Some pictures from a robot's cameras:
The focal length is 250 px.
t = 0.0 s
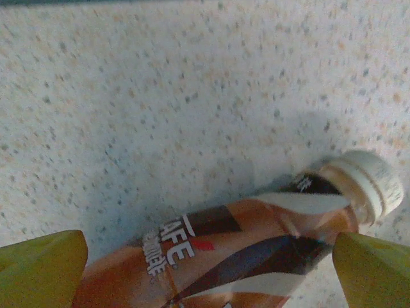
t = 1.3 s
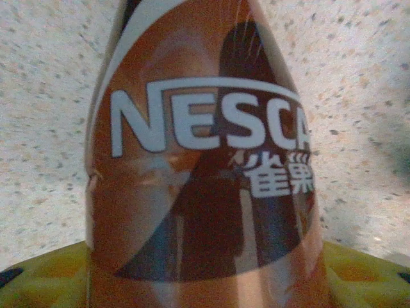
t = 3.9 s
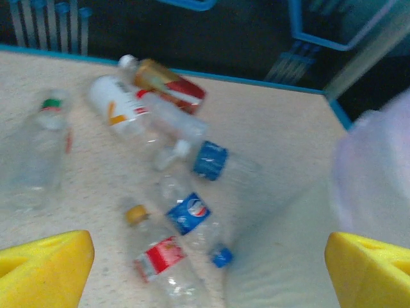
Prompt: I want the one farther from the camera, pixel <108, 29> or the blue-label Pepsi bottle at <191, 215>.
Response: pixel <108, 29>

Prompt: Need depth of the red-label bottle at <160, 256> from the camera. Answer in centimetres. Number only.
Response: 30.1

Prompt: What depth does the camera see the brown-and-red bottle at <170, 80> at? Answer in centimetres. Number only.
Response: 48.1

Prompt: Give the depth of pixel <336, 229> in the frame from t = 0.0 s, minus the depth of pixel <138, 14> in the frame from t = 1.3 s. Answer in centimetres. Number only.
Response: 3.8

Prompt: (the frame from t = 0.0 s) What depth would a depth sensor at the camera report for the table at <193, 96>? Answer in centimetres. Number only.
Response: 14.6

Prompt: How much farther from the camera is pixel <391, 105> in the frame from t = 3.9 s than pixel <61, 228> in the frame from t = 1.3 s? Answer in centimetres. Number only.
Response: 4.4

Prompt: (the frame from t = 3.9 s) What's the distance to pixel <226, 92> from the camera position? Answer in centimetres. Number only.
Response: 64.0

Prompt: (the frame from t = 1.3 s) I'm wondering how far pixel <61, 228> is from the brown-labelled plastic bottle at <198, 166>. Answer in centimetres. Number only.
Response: 11.1

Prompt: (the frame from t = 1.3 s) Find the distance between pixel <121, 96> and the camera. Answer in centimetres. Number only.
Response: 6.1

